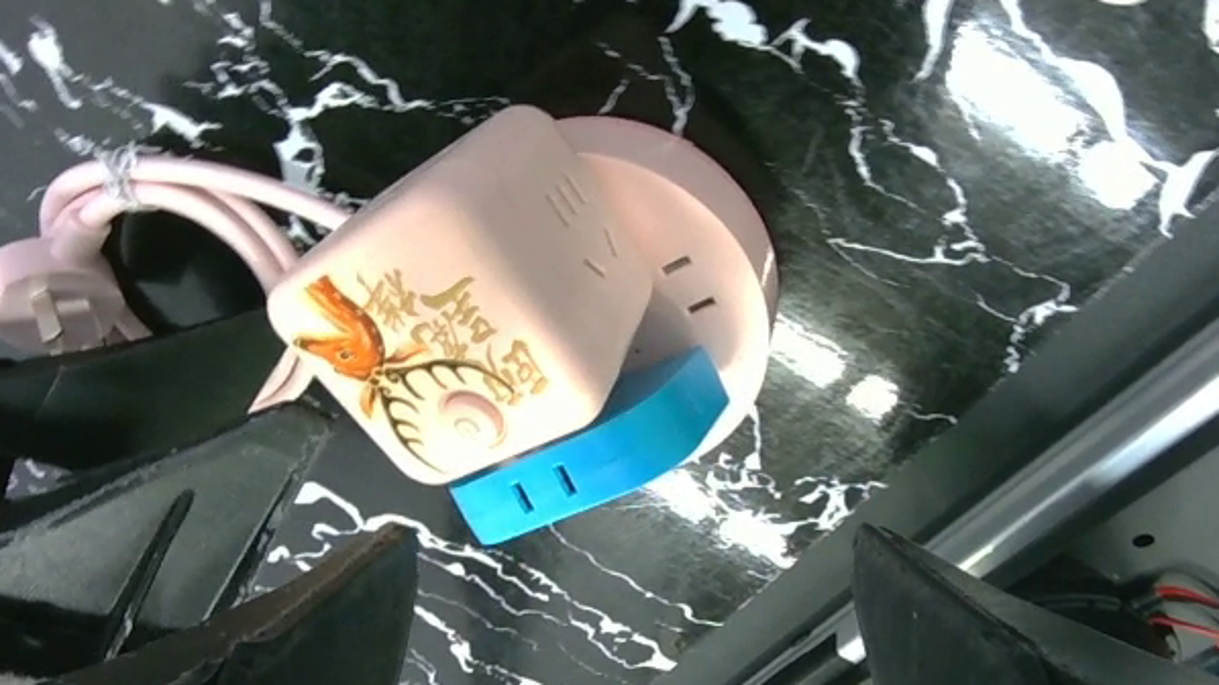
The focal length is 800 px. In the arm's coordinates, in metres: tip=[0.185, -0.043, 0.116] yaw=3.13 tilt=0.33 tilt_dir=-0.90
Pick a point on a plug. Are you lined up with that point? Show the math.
Plug: pixel (51, 296)
Where the gripper would land: (667, 434)
Error right in the picture ≈ -0.205 m
Error up in the picture ≈ -0.004 m
Picture right, in the arm's axes = (cos(yaw), sin(yaw)) = (cos(3.13), sin(3.13)) = (-1.000, 0.012)
Picture up, in the arm's axes = (-sin(yaw), cos(yaw)) = (-0.012, -1.000)
Move = error right × picture right + error up × picture up = -0.205 × (-1.000, 0.012) + (-0.004) × (-0.012, -1.000) = (0.205, 0.002) m
New position = tip + move = (0.185, -0.043) + (0.205, 0.002) = (0.390, -0.041) m
Distance to move = √(0.205² + 0.002²) = 0.205 m
Lined up (within 0.02 m)? 0.205 ≥ 0.02, so no
